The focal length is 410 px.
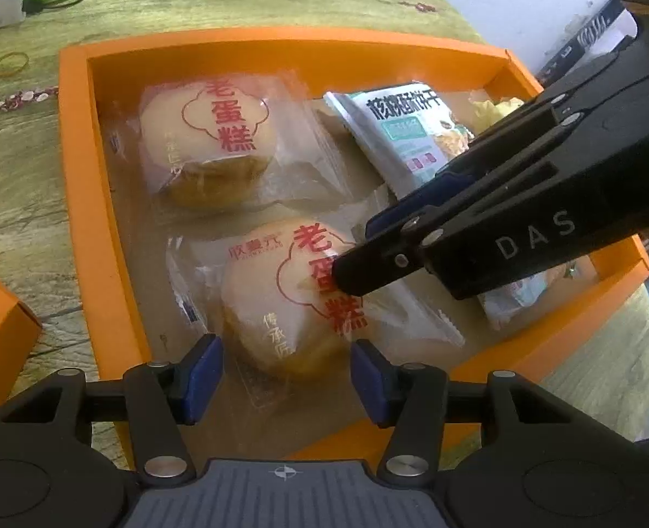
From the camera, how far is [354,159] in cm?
24.7

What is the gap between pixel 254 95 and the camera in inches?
7.99

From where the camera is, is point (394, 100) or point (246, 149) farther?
point (394, 100)

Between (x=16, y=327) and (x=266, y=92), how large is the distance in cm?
17.4

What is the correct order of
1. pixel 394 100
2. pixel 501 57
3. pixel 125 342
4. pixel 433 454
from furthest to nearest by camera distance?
pixel 501 57
pixel 394 100
pixel 125 342
pixel 433 454

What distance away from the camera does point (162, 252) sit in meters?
0.181

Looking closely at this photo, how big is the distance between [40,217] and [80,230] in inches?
2.89

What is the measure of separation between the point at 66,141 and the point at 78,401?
0.409 feet

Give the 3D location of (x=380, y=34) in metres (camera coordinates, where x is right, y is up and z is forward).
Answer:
(0.042, 0.156, 0.248)

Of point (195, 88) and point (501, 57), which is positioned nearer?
point (195, 88)

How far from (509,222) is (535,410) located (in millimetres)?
43

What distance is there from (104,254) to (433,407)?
0.396 ft

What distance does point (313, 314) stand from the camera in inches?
5.85

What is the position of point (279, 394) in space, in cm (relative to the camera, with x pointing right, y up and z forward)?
(-1.9, -5.8, 17.5)

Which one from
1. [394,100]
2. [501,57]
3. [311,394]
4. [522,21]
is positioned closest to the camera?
[311,394]

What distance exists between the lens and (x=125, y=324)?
12.8 cm

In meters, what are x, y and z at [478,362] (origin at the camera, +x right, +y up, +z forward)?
(0.085, -0.054, 0.210)

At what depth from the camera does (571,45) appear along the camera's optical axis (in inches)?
25.73

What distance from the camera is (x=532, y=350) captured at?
19.3 cm

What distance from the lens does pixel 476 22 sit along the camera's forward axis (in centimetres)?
54.6

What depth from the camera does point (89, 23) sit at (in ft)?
0.833

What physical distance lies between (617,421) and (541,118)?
0.277 m

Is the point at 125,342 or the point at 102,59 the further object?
the point at 102,59
